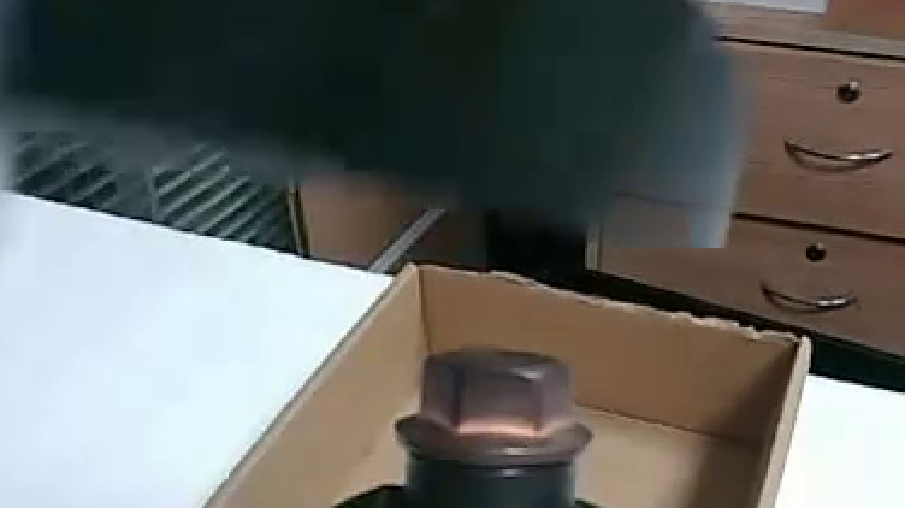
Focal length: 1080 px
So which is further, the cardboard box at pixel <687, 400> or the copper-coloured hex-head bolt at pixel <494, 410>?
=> cardboard box
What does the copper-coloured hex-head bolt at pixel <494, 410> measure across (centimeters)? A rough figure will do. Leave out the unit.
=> 2
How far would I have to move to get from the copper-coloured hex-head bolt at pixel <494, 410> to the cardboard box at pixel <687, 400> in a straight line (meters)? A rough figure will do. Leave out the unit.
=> 0.31
